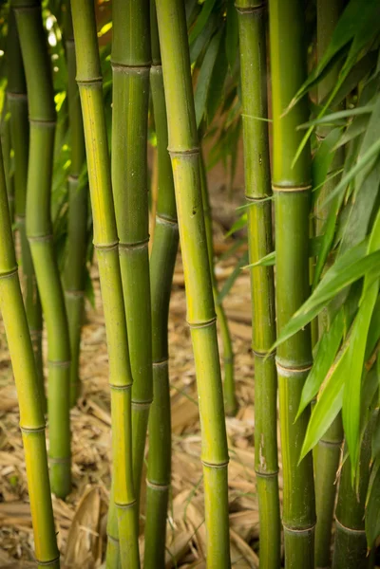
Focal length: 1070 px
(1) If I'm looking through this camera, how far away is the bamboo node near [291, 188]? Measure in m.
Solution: Depth: 1.267 m.
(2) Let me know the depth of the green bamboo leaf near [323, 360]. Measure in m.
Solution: The green bamboo leaf near [323, 360] sits about 1.248 m away.
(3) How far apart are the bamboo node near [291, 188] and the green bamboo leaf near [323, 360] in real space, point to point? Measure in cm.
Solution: Close to 20.7 cm.
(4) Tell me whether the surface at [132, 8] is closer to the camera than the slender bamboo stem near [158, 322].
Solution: Yep.
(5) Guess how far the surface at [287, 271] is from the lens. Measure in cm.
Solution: Estimated at 129.7 cm.
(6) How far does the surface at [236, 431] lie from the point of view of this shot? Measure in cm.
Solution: That's 226.1 cm.
